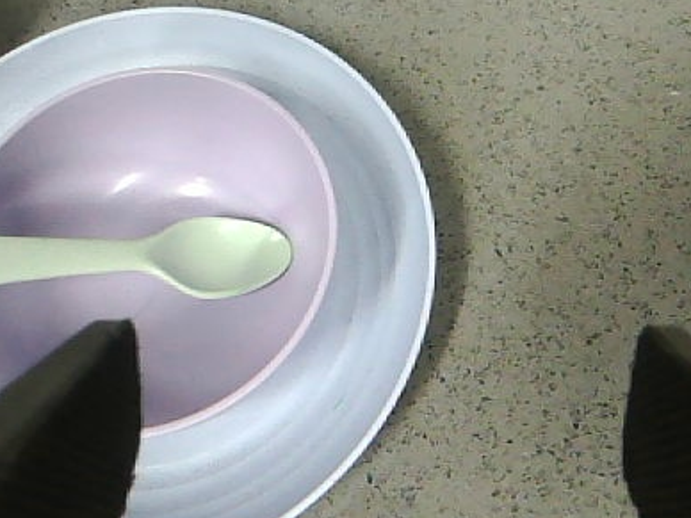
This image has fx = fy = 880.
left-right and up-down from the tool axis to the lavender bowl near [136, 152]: Left 4.0 inches, down 2.0 inches.
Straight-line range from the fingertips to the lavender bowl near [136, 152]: 10.3 inches.
